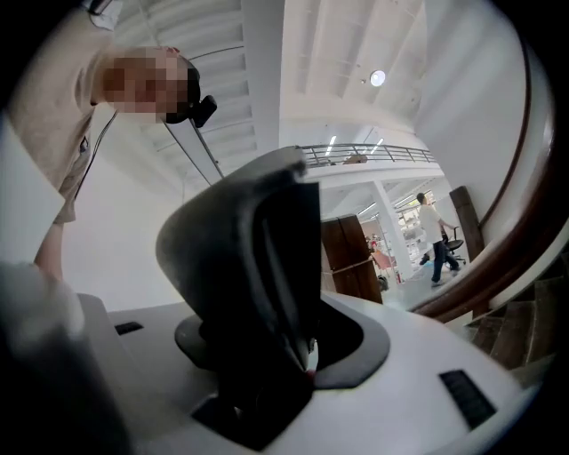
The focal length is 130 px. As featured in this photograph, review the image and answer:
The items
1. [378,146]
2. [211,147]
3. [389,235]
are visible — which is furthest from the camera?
[378,146]

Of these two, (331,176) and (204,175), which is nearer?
(204,175)

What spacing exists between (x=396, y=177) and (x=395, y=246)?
72.70 inches

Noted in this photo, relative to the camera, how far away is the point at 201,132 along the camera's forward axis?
1.133 metres

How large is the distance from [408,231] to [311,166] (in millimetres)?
3045

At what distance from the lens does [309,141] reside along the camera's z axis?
151.32 inches

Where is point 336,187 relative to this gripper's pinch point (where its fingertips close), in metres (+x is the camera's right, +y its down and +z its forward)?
(1.142, -0.861, 2.642)

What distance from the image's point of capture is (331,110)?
317.6 centimetres

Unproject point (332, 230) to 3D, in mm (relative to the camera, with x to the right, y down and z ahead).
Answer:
(151, 17, 401)

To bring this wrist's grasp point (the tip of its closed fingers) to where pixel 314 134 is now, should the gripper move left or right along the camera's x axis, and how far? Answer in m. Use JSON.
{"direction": "right", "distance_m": 0.951}

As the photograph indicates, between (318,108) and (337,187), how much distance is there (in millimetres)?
2604

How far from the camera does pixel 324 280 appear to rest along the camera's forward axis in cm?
43.5

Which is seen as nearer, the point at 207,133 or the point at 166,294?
the point at 166,294

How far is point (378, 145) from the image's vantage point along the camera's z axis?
3.306m

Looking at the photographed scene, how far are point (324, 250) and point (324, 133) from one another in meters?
4.633

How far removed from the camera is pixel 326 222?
0.408 meters

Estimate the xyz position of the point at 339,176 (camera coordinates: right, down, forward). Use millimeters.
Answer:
(1217, -1080, 2754)

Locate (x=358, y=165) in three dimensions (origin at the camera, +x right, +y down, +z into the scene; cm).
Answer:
(177.3, -141.4, 280.1)

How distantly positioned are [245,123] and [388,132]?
5.384 m

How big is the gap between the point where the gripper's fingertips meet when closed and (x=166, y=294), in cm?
142.8

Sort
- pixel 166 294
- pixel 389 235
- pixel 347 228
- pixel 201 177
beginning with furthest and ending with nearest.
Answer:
pixel 389 235 → pixel 201 177 → pixel 166 294 → pixel 347 228

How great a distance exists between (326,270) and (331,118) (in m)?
4.715

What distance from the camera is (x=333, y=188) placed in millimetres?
2762

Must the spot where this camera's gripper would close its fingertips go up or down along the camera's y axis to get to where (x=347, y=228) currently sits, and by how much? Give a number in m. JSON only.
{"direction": "up", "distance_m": 0.041}

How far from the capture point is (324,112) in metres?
3.206

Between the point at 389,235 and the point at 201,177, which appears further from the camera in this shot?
the point at 389,235

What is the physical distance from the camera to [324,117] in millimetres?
3325
